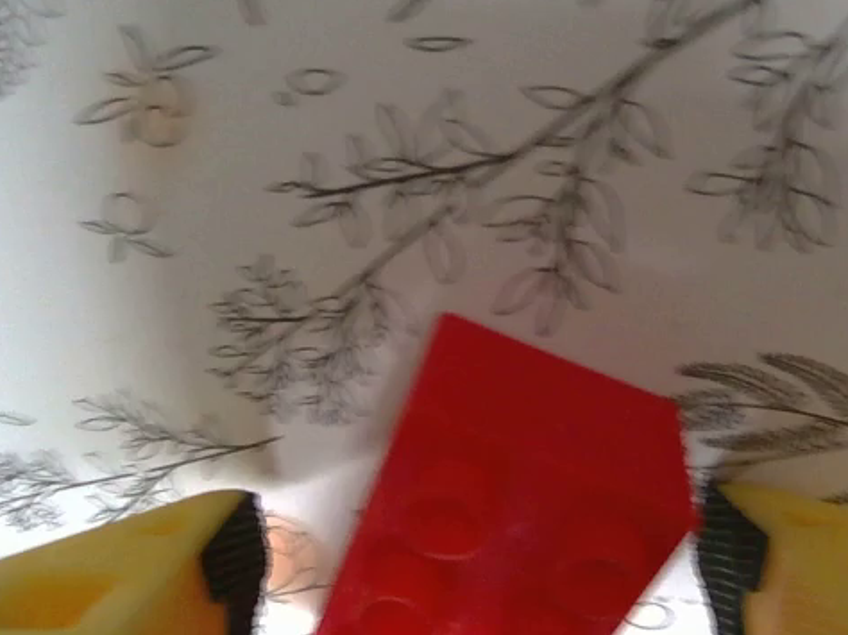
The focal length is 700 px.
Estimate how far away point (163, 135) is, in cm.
8.1
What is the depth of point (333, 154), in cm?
7.8
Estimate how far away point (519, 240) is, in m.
0.079
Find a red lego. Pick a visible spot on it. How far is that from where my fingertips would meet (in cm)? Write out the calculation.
Where the fingertips would meet: at (481, 517), depth ≈ 9.3 cm
Red lego: at (528, 507), depth ≈ 7.1 cm
Forward = object depth - fingertip depth = 7.1 - 9.3 = -2.2 cm
Right of the fingertips ≈ 0.5 cm
Down from the fingertips ≈ -0.9 cm
Straight-line distance = √(forward² + right² + down²) = √((-2.2)² + 0.5² + (-0.9)²) = 2.4 cm
